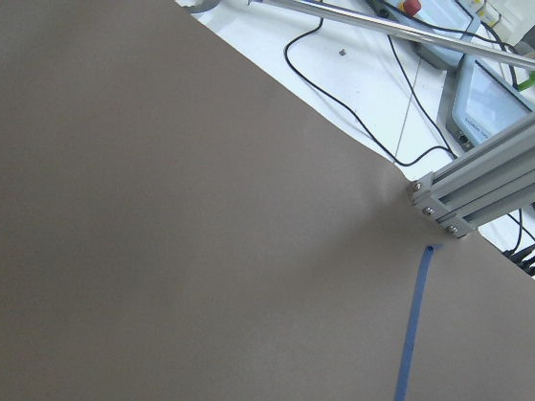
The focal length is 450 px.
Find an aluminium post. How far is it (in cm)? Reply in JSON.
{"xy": [500, 172], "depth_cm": 37.0}
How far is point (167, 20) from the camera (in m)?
0.371
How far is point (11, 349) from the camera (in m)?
0.229
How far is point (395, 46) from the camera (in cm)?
75.5
